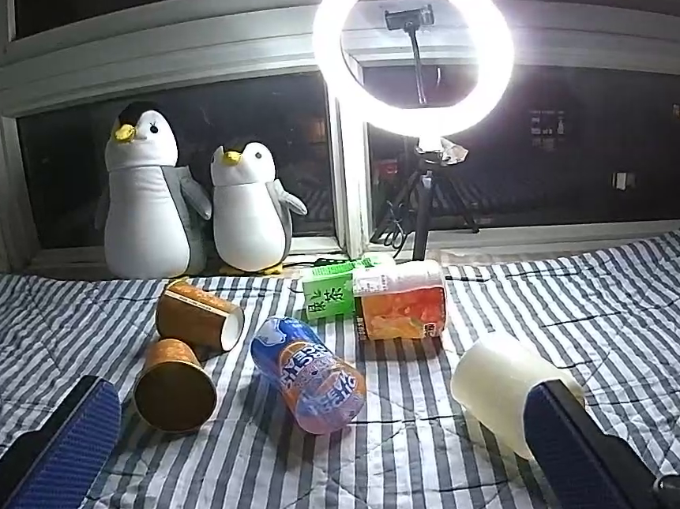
Moving the white cup @ 504,388 the least distance sideways to touch a side border, which border, right or left, would it touch?
Right
If the camera swivels sideways, in which direction, right or left, is the white cup @ 504,388 lost before it is ever centred?
Left
